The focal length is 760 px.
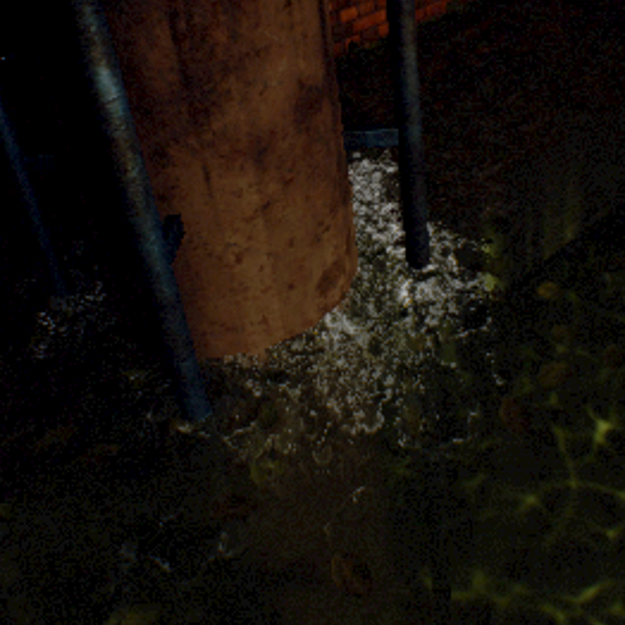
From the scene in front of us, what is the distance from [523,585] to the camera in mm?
6222

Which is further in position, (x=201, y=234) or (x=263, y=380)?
(x=263, y=380)

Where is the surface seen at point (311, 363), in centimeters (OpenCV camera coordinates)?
(0, 17, 295)

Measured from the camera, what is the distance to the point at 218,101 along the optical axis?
2195mm

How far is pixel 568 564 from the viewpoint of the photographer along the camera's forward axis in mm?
6323

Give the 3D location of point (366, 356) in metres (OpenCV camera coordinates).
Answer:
(0.19, 0.13, 2.73)

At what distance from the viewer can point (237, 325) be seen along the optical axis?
8.92 ft

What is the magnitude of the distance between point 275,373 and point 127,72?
3.78 ft

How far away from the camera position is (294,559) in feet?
11.7

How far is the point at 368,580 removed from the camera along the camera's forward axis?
210 cm

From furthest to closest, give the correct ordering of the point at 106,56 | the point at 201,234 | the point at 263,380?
the point at 263,380
the point at 201,234
the point at 106,56

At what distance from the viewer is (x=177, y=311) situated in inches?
91.1

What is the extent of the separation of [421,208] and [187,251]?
924 millimetres

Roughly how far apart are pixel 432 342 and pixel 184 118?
1.18m

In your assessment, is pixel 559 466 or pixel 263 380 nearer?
pixel 263 380

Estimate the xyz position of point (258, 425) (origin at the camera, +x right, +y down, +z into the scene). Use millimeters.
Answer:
(-172, 342, 2555)

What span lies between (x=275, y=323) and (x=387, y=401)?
4.14 m

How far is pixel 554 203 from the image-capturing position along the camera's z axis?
7.67 metres

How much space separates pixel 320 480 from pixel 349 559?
118cm

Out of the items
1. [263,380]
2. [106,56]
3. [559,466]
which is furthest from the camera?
[559,466]

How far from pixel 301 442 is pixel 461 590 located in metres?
3.61

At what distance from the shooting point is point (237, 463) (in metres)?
3.14
